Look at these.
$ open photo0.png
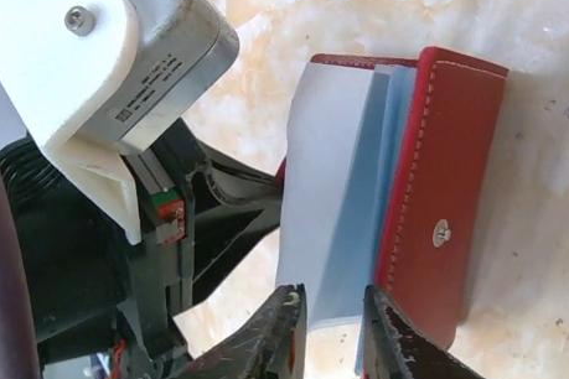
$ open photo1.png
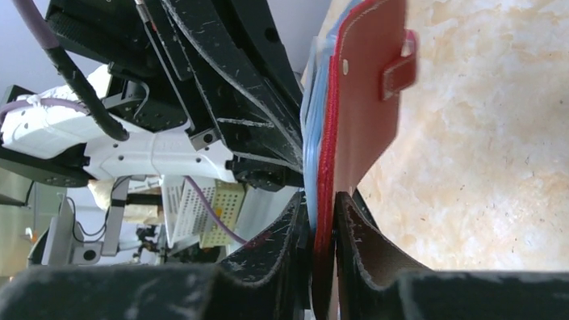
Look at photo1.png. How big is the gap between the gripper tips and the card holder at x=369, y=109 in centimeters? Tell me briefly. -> About 6 cm from the card holder at x=369, y=109.
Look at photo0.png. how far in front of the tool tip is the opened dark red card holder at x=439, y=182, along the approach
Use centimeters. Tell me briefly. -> Roughly 4 cm.
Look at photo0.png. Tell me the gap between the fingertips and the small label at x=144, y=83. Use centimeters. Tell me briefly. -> Approximately 7 cm.
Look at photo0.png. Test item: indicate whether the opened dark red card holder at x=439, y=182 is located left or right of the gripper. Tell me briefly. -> Right, I think.
